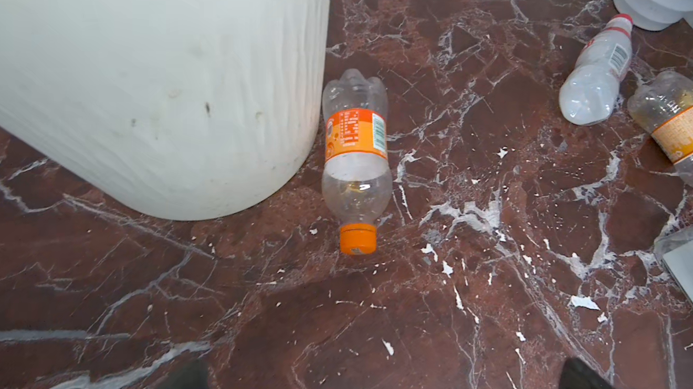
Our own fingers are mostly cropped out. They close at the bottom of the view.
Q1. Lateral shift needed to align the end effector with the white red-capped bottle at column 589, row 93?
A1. right: 21.9 centimeters

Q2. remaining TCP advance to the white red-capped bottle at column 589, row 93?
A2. 30.9 centimeters

